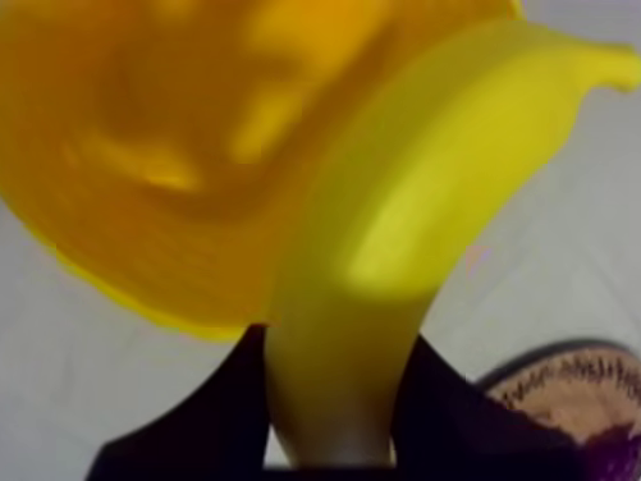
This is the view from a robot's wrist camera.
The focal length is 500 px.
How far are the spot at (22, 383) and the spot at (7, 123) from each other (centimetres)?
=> ~21.6 cm
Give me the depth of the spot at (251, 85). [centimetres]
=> ~28.5 cm
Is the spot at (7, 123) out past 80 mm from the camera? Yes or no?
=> Yes
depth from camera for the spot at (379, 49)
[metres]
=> ~0.293 m
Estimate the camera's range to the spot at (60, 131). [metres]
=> ~0.231 m
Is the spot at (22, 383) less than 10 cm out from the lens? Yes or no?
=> No
